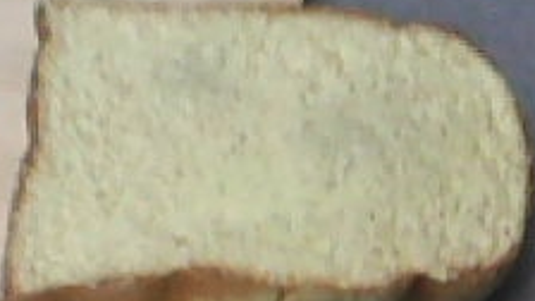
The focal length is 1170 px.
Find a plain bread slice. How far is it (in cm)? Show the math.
Pixel: (259, 170)
Endpoints: (22, 168), (533, 187)
Apparent size = sqrt((533 - 22)**2 + (187 - 168)**2) = 511 px
Actual size ~ 13.9 cm
Depth = focal length * actual size / apparent size = 1170 * 13.9 / 511 = 31.8 cm
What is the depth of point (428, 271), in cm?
30.4
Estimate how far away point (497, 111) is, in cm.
34.5
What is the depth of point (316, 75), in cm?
34.5
